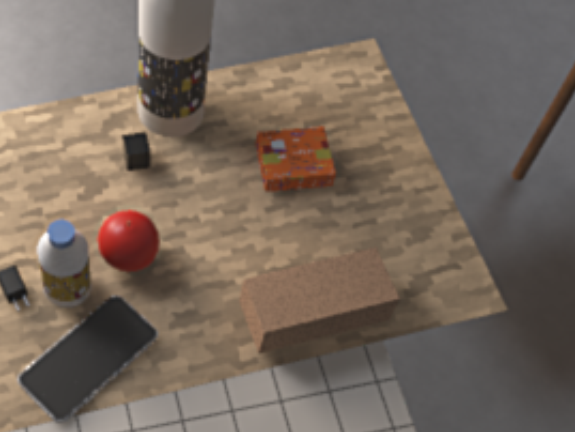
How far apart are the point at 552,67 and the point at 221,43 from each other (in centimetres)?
77.1

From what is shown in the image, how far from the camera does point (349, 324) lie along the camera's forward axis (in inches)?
47.14

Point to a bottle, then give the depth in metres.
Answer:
(65,264), 1.102 metres

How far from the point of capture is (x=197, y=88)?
1.268 metres

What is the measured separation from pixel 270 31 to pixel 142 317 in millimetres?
1364

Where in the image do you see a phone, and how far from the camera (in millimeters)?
(88, 358), 1141 millimeters

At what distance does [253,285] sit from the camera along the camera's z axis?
1166 mm

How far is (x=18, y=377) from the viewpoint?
1118 mm

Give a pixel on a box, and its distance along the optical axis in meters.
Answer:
[296, 159], 1.303 meters

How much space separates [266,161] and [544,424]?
0.967m

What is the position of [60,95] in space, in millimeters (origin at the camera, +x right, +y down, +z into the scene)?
(-508, -272, 2241)

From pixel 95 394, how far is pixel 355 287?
322mm

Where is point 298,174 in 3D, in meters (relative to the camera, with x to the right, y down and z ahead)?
(0.012, -0.052, 1.291)

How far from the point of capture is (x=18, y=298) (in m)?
1.170

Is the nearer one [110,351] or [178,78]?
[110,351]

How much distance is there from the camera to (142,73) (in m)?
1.254

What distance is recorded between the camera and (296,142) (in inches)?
51.85

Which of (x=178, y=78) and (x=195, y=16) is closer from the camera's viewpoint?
(x=195, y=16)

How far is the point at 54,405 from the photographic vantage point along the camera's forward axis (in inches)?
43.53
